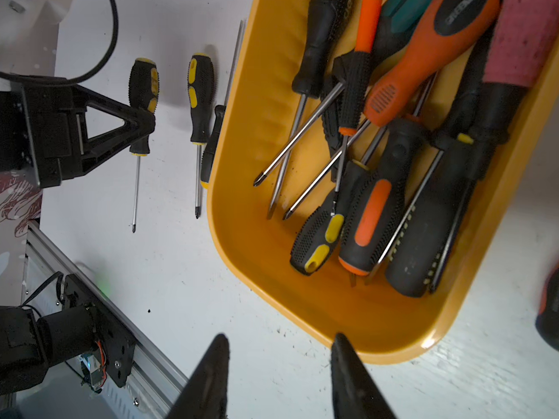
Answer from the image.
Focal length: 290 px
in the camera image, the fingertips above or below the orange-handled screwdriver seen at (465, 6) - Below.
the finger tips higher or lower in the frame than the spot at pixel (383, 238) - Lower.
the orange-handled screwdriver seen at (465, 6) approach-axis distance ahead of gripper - 10.3 cm.
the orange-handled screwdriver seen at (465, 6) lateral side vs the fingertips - Right.
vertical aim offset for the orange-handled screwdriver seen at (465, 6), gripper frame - Up 9.9 cm.
